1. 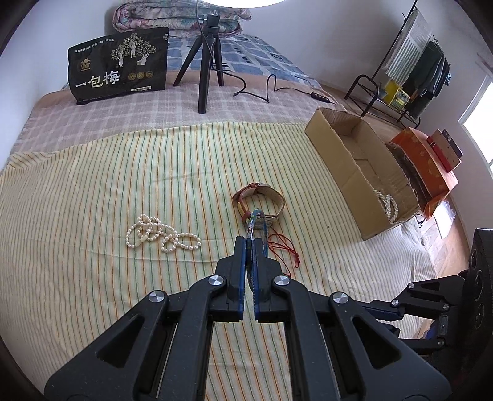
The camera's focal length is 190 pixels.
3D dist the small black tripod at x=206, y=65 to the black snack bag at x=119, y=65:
0.193 m.
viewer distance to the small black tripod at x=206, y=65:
0.288 m.
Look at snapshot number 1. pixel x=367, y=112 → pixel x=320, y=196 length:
1.989 m.
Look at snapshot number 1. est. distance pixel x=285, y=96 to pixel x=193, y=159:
0.338 m.
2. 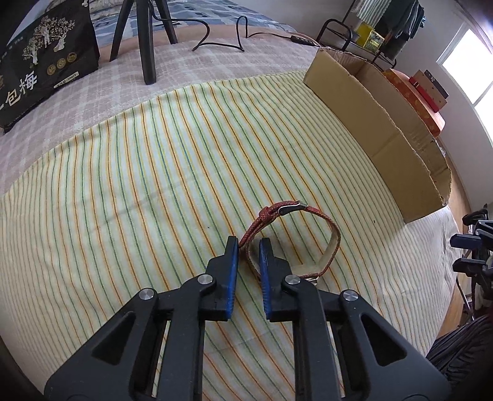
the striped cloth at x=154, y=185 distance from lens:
0.127 m.
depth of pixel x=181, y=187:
0.131 m.
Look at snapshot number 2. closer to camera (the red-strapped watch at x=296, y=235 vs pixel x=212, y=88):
The red-strapped watch at x=296, y=235.
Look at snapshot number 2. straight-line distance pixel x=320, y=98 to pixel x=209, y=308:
0.269 m.
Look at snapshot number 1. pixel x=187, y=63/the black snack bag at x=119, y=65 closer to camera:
The black snack bag at x=119, y=65.
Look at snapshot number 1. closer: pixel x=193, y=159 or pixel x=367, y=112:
Pixel x=193, y=159.
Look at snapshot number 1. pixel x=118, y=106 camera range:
0.285 m.
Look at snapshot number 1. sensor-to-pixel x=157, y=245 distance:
0.183 m.
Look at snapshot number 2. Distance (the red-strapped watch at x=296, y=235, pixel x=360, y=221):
0.074 m.
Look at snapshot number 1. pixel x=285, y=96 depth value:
0.453 m.
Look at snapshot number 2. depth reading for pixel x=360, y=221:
0.157 m.
